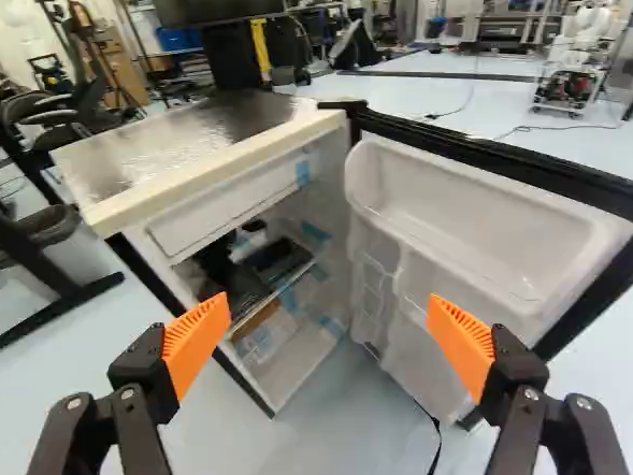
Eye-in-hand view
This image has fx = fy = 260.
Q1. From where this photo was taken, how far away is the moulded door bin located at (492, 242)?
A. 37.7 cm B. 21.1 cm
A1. A

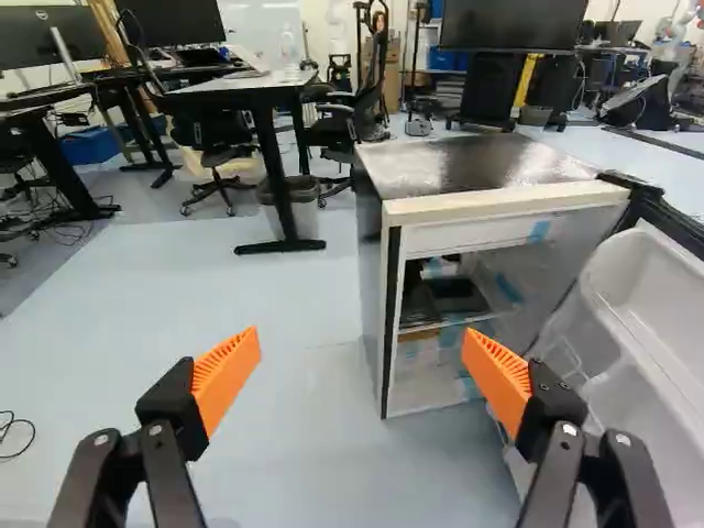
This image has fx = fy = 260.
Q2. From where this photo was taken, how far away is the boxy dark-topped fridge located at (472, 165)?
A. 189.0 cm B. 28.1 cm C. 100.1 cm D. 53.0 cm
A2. D

